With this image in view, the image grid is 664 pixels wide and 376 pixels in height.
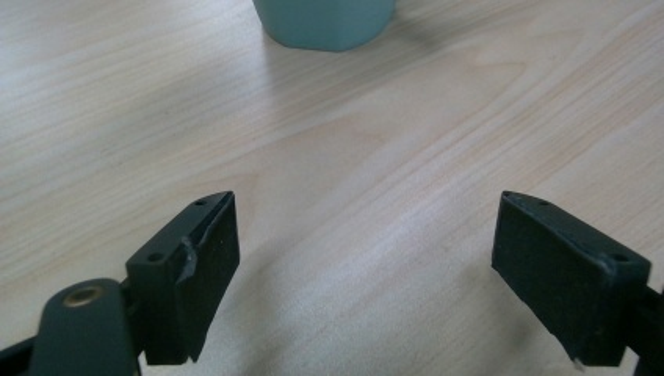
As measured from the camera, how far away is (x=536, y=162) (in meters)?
0.131

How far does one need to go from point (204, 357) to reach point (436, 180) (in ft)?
0.324

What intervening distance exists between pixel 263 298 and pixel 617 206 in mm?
128

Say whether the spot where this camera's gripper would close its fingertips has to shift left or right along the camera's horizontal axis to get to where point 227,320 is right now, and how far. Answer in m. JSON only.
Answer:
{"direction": "left", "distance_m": 0.043}

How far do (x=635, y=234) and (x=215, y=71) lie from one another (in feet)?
0.598

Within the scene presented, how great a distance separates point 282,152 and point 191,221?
0.068 metres

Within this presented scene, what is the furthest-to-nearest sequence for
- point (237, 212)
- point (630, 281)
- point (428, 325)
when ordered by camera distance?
point (237, 212) > point (428, 325) > point (630, 281)

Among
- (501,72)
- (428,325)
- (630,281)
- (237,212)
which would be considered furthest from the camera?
(501,72)

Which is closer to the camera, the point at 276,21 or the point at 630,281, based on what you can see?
the point at 630,281

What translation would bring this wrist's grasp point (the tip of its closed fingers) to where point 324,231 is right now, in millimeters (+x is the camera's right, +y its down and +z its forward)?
(-12, 8, 7)

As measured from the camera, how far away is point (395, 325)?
0.104 m

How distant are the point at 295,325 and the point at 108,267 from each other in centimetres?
6.9

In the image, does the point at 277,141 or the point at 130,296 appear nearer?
the point at 130,296

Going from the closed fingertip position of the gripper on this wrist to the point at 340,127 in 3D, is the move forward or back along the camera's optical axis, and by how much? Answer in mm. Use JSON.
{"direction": "forward", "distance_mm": 30}

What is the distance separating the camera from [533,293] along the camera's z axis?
7.9cm

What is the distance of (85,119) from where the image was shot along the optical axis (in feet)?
0.499

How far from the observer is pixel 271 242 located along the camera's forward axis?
12.0 cm

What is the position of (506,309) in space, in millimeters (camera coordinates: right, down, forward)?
(54, 38, 105)

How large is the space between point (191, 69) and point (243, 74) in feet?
0.088

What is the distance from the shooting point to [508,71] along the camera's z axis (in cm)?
15.6

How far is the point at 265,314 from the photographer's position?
0.353ft

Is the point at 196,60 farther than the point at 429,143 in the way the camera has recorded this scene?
Yes

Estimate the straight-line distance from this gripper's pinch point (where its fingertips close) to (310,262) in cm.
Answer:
2.5

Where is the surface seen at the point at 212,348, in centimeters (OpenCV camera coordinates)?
(-3.7, 4.9, 10.3)

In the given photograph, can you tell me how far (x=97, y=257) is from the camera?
0.119m

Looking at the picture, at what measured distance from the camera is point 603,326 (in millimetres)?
62

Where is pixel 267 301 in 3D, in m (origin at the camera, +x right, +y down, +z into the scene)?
(-0.021, 0.037, 0.110)
